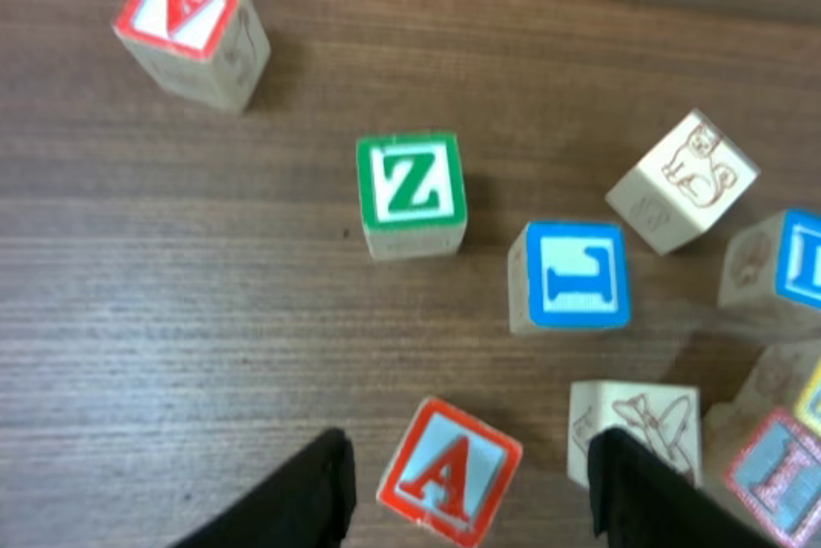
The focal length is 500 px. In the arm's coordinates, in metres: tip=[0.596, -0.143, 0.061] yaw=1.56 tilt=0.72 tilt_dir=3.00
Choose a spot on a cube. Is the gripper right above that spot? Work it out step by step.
Cube: at (682, 186)
Spot straight below the gripper: (461, 441)
Gap right in the image ~ 0.069 m
Gap up in the image ~ 0.077 m
Image right, in the arm's axes = (cos(yaw), sin(yaw)) = (cos(1.56), sin(1.56)) = (0.011, 1.000)
Image up, in the arm's axes = (-sin(yaw), cos(yaw)) = (-1.000, 0.011)
Move = gap right * image right + gap up * image up = 0.069 * (0.011, 1.000) + 0.077 * (-1.000, 0.011) = (-0.076, 0.070) m
New position = tip + move = (0.596, -0.143) + (-0.076, 0.070) = (0.520, -0.073) m
Distance to move = sqrt((-0.076)**2 + 0.070**2) = 0.103 m
Lined up (within 0.02 m)? 0.103 >= 0.02, so no
